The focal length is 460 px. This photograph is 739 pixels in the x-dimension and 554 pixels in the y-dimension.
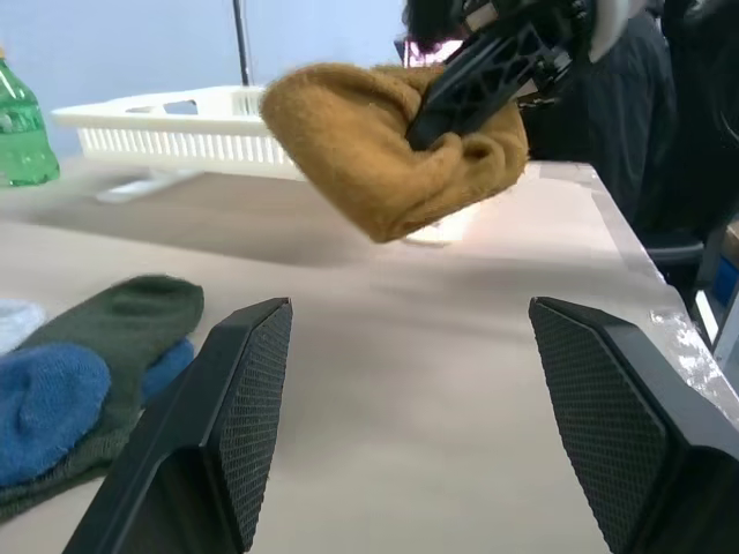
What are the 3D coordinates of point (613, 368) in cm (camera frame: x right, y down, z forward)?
(3.7, 1.4, 6.9)

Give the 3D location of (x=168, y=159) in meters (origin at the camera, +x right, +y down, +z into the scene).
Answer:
(-0.175, -0.104, 0.388)

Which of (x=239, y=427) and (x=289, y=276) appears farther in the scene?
(x=289, y=276)

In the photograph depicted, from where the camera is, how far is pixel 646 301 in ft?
0.918

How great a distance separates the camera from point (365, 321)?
0.861ft

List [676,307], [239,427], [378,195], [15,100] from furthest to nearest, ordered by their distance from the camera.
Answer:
[15,100], [676,307], [378,195], [239,427]

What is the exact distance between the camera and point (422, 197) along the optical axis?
0.161 meters

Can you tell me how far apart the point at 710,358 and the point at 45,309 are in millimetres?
383

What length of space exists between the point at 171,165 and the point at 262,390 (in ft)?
1.226

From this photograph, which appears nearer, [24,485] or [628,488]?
[628,488]

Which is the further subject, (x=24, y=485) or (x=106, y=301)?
(x=106, y=301)

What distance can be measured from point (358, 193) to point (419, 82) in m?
0.063

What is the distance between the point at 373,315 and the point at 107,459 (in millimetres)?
150

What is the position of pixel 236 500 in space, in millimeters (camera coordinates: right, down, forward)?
(-19, 31, 63)

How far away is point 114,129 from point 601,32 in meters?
0.373

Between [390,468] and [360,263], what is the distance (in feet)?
0.622

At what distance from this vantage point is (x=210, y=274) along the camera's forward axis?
1.078ft

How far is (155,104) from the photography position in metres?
0.510

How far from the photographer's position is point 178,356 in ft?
0.749

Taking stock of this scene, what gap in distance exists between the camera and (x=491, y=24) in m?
0.202

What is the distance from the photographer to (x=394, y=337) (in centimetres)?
24.6

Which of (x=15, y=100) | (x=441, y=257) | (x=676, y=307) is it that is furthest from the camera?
(x=15, y=100)

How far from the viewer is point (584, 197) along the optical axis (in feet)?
1.527
